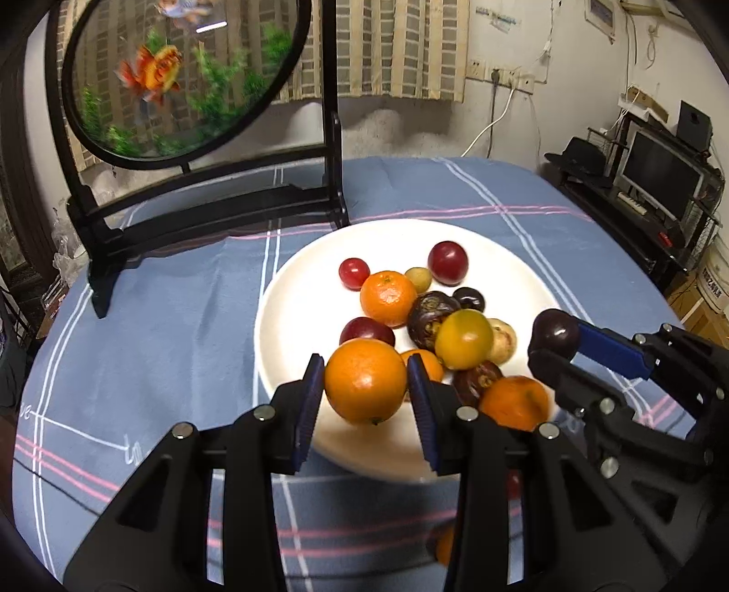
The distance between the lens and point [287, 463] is 64 mm.
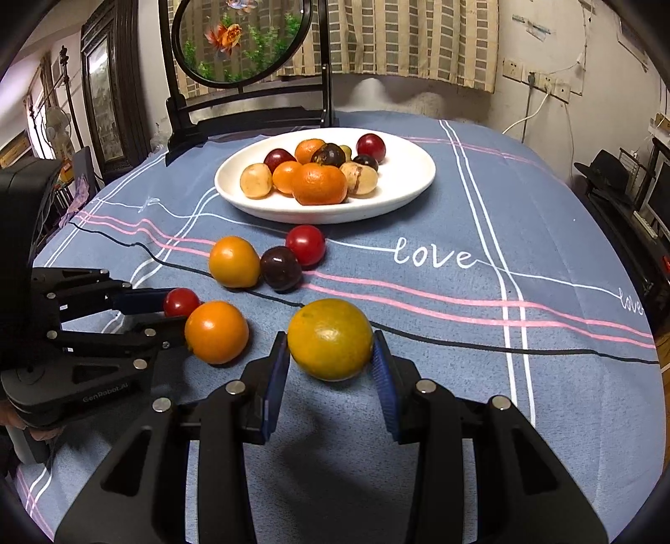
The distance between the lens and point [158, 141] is 1157 mm.
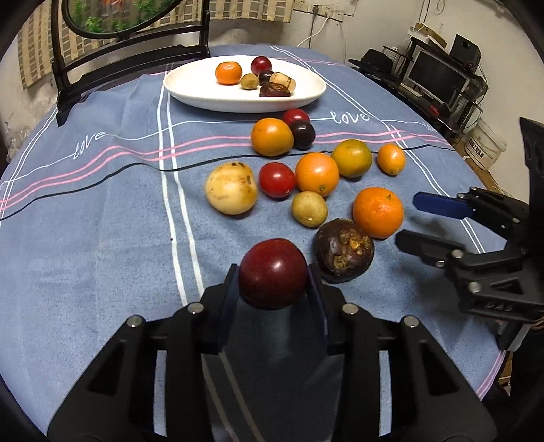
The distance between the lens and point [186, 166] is 178 mm.
